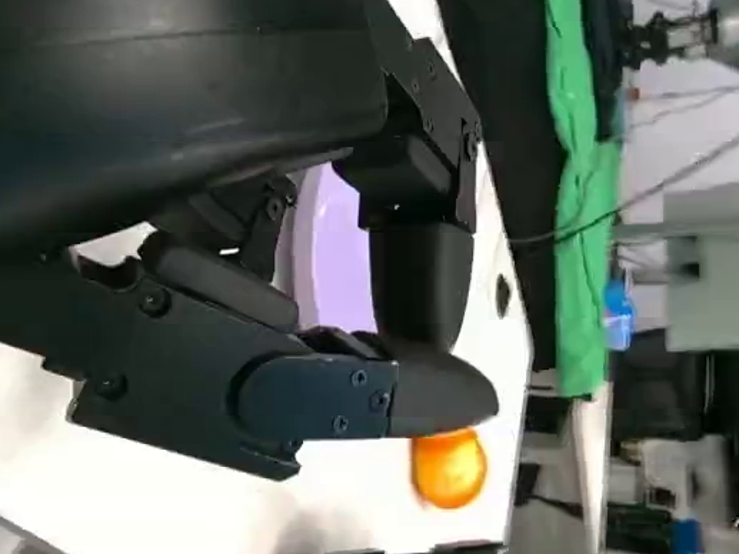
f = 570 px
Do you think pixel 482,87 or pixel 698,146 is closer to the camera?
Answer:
pixel 482,87
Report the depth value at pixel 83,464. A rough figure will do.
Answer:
186 millimeters
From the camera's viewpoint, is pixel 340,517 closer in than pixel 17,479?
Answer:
no
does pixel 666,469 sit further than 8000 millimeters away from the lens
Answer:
no
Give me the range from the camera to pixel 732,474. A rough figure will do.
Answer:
4421 millimeters
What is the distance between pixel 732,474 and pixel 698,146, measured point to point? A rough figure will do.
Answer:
3962 millimeters
